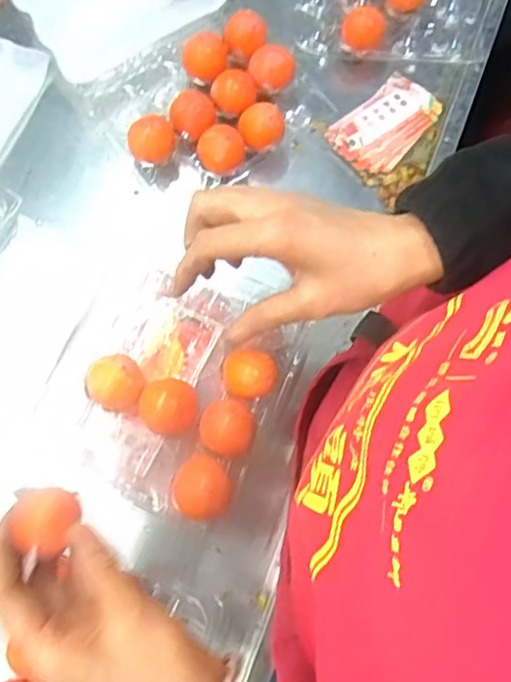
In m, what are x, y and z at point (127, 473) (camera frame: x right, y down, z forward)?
(-0.101, 0.103, 0.492)

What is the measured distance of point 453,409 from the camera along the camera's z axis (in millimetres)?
232

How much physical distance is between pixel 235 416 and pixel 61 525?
148 millimetres

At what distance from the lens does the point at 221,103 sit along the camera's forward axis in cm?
60.8

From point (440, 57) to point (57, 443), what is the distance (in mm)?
530

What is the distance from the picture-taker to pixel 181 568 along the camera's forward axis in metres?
0.532

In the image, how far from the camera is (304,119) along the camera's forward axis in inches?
25.31

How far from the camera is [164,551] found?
530 mm

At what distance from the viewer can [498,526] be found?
189 mm

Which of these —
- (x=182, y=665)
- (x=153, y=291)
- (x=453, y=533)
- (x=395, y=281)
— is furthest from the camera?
(x=153, y=291)

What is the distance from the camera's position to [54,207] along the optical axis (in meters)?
0.599

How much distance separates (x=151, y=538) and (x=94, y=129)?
15.27 inches

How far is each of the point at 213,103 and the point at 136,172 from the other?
3.90 inches

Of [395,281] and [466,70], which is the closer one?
[395,281]

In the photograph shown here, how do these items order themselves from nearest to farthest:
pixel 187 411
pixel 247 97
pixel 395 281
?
pixel 395 281
pixel 187 411
pixel 247 97

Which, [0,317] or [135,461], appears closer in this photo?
[135,461]

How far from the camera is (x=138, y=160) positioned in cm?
58.9

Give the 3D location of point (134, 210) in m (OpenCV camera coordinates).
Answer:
(-0.118, -0.127, 0.611)

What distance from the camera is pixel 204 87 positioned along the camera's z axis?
0.624 metres

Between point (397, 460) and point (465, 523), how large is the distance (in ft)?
0.164

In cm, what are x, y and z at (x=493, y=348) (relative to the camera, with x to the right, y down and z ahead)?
(8.7, 0.3, 23.6)

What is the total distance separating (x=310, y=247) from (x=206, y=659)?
23.5cm

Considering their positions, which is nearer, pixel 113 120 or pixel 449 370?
pixel 449 370
